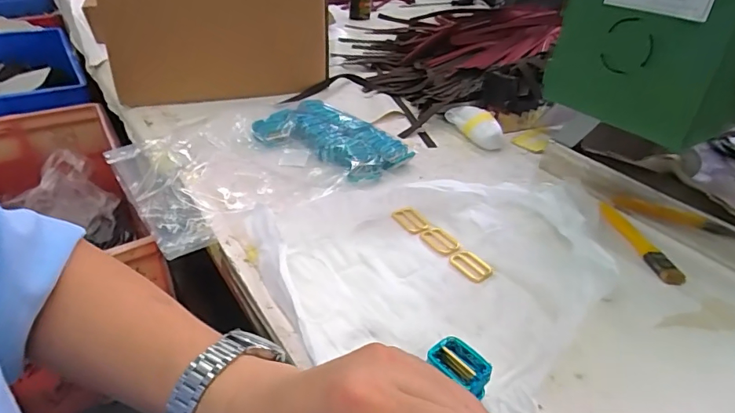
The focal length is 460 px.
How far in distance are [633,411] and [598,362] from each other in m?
0.045

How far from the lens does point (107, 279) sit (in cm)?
32.9

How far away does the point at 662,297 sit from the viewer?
480 millimetres

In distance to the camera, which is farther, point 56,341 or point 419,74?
point 419,74

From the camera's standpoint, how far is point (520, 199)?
0.591 m

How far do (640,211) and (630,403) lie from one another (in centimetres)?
31.9

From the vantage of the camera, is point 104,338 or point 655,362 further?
point 655,362

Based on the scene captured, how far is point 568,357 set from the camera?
16.07 inches

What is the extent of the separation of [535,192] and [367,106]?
421 millimetres

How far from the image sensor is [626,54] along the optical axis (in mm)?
417

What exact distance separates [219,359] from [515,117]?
667 millimetres

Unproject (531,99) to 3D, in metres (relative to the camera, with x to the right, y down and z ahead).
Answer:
(0.275, -0.180, 0.771)

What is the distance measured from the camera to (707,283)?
0.498 m

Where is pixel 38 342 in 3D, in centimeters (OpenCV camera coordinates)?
(-22.0, 9.1, 30.7)

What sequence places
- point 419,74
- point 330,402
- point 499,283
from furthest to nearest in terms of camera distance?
1. point 419,74
2. point 499,283
3. point 330,402

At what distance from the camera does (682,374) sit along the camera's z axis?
1.319ft

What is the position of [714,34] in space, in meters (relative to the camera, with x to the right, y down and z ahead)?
(0.265, -0.132, 0.351)

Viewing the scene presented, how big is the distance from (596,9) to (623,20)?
0.032 metres

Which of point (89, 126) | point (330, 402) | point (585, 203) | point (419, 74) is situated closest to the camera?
point (330, 402)

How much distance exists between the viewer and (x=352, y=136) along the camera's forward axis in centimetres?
68.7

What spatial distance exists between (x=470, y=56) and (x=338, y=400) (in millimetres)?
901

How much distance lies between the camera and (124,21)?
101.5 cm

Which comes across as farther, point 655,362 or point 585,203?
point 585,203
